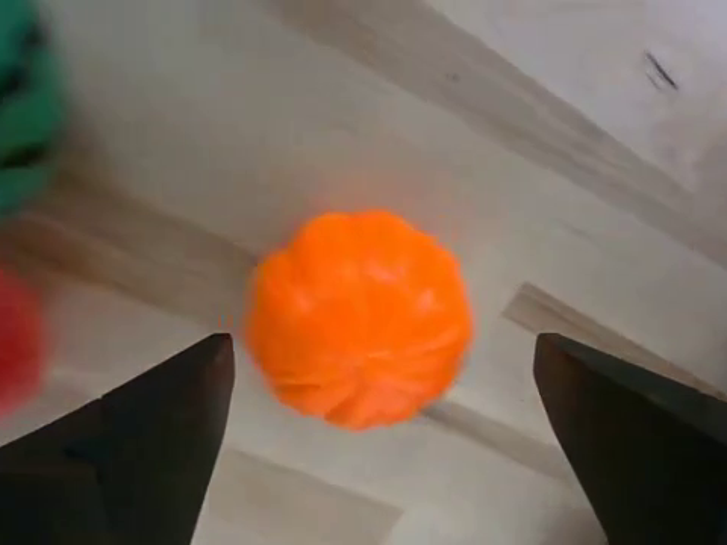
What's the distance to pixel 711,137 from the camera position (inches)? Just the number.
5.3
What's the distance to pixel 31,417 from the camera position (inches)? Just the number.
5.4
What's the distance to pixel 280,235 from the camera position (inches)? Just the number.
5.0
What's the distance to pixel 24,55 from the camera position (inches)? Just the number.
2.9
What's the distance to pixel 617,411 from the camera position (inches)? Just the number.
3.2
What's the distance to pixel 321,106 from the camera position (inches)? Just the number.
4.6
